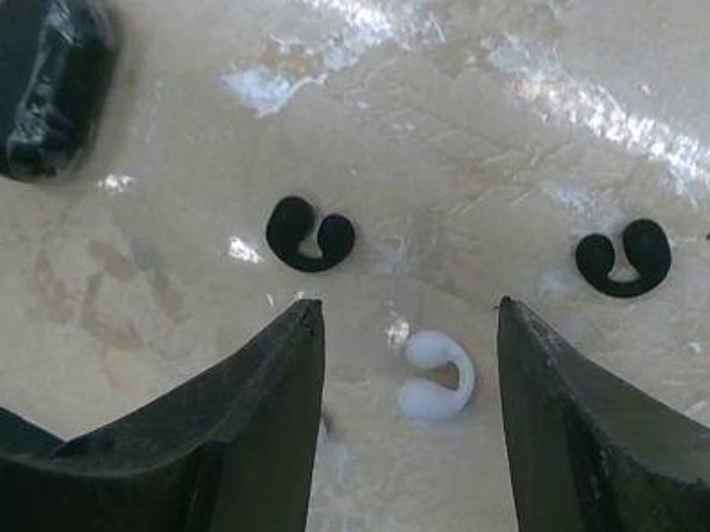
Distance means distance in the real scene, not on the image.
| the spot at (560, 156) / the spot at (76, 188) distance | 16.3 centimetres |
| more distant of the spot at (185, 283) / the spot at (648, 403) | The spot at (185, 283) |
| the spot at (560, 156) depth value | 20.9 centimetres |
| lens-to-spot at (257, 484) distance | 9.0 centimetres |
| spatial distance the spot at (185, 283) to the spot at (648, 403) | 18.1 centimetres |
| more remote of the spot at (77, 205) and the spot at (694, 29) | The spot at (77, 205) |
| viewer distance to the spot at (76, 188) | 24.9 centimetres |
